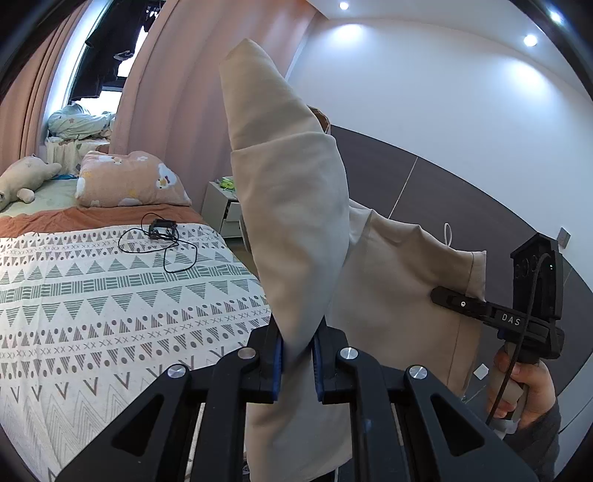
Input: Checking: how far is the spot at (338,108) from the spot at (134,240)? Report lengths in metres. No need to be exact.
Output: ~1.45 metres
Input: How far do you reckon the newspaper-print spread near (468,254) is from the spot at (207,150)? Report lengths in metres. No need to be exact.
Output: The camera can't see the newspaper-print spread from here.
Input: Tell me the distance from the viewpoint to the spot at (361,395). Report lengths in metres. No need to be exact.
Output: Its depth is about 0.05 metres.
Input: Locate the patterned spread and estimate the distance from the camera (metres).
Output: (111,297), 0.45 metres
